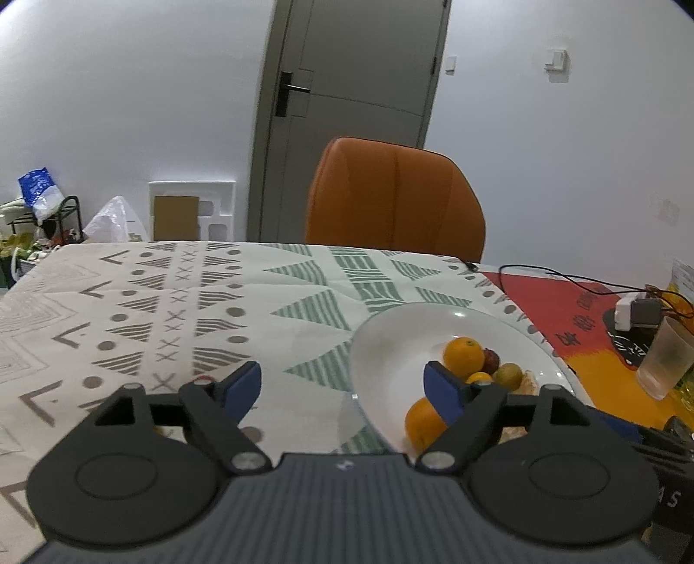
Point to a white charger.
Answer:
(629, 316)

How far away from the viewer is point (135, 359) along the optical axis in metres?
0.227

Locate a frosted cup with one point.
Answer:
(663,359)

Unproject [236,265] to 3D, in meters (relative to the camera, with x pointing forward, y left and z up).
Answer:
(0.398, 0.138, 0.031)

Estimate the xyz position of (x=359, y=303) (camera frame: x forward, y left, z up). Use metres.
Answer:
(0.364, -0.017, -0.015)

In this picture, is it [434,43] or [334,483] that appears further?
[434,43]

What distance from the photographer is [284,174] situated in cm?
155.7

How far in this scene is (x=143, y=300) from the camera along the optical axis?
30.1 cm

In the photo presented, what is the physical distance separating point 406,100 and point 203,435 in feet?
5.884

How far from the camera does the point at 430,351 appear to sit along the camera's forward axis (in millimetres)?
300

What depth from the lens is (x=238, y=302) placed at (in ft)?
1.072

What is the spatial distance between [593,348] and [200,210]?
1665 mm

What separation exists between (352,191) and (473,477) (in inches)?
26.91

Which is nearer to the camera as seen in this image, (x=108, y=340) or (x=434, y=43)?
(x=108, y=340)

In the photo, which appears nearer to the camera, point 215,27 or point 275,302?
point 275,302

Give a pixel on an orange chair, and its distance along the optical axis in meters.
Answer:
(394,199), 0.767 meters

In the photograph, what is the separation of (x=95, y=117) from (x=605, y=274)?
7.259ft

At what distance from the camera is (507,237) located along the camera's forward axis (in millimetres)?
1082

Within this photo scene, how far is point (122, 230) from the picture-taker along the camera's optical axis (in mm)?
1243

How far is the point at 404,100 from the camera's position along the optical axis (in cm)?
148.0
